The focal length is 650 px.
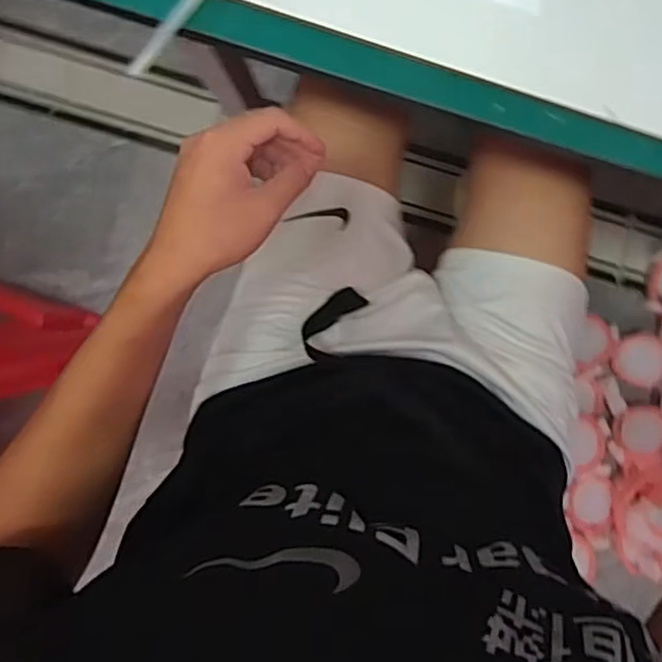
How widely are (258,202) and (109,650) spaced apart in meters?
0.262

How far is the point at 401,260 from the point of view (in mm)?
631

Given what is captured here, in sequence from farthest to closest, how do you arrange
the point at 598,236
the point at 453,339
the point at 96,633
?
the point at 598,236
the point at 453,339
the point at 96,633

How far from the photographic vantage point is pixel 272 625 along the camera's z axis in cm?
45.2

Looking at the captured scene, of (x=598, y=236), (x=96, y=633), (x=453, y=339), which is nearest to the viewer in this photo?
(x=96, y=633)

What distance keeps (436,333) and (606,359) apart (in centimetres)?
71.9

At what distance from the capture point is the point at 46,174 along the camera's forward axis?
1.200m

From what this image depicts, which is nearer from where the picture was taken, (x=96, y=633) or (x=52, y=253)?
(x=96, y=633)

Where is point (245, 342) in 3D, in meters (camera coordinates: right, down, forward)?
(-0.068, 0.004, 0.582)

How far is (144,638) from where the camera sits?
0.417 m

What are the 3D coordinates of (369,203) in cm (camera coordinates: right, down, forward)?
(3.8, -11.8, 56.6)

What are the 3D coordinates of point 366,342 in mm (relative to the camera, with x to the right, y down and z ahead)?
(34, 5, 545)

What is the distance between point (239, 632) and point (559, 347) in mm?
330

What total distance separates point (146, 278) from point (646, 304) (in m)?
1.034

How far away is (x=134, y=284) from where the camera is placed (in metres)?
0.406

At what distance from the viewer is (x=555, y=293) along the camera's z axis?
0.559 metres

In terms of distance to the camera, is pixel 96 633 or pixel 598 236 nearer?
pixel 96 633

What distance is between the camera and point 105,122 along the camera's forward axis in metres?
1.221

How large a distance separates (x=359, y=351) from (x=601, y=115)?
26.3 cm

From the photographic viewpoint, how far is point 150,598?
42.3cm

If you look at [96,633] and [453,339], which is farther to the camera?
[453,339]

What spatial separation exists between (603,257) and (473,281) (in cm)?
72.0

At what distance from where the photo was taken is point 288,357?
0.557 metres
